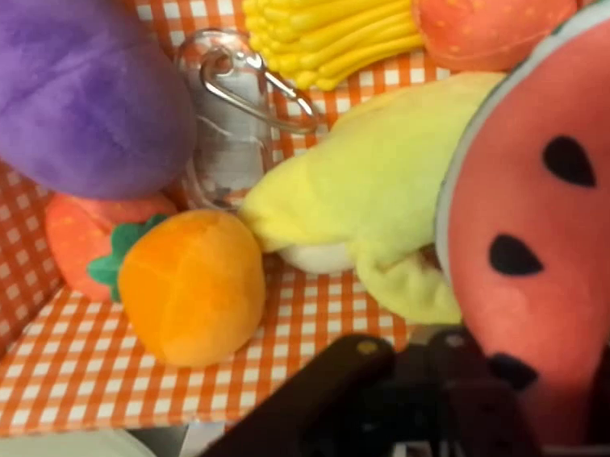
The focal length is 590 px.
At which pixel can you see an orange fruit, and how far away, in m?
(194, 290), 0.217 m

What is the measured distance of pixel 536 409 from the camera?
0.115 meters

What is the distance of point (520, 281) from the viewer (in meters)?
0.116

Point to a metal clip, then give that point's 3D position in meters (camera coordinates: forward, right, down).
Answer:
[242,105], at (0.243, -0.024, -0.049)

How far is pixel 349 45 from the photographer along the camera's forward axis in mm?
219

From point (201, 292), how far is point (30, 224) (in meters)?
0.097

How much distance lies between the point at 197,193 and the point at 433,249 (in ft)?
0.351

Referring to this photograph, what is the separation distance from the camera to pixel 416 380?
0.118 m

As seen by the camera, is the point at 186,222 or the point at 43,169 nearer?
the point at 43,169

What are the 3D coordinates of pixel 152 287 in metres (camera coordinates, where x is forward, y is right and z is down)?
(0.220, -0.054, 0.021)

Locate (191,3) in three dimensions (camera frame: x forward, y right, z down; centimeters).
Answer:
(24.1, -4.3, -8.8)

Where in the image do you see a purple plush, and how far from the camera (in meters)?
(69, 81), 0.195 meters

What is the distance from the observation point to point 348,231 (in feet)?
0.729

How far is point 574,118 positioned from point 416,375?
0.197 ft

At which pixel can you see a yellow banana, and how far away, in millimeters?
(367,160), 212 millimeters

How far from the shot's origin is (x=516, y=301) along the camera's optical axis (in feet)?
0.382

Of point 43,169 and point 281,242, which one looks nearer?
point 43,169

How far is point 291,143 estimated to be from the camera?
264 mm

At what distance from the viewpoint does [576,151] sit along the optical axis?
4.27 inches

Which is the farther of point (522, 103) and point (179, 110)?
point (179, 110)

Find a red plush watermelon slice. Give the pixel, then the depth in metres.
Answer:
(594,160), 0.108 metres
